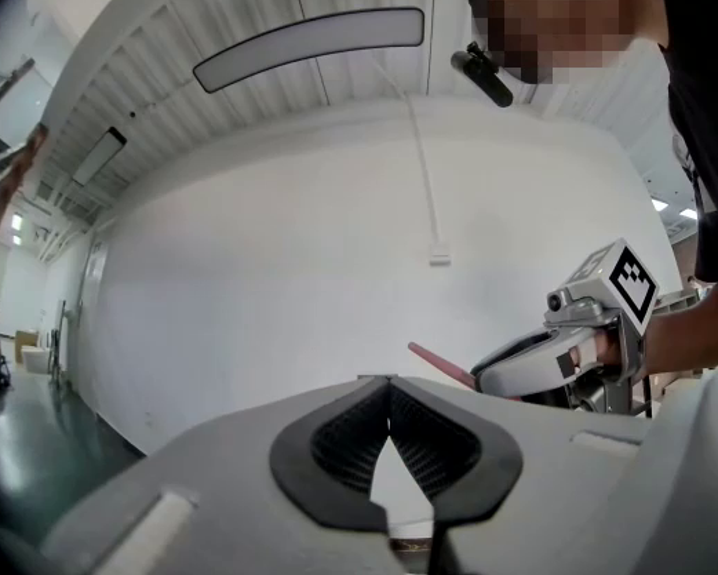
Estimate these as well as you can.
The extra depth of the point at column 214, row 153 over the point at column 514, row 106 is 16.4 inches.
The point at column 489, row 207 has a depth from the camera of 33.7 inches.
The distance from the camera to the point at column 332, row 297 is 35.5 inches.
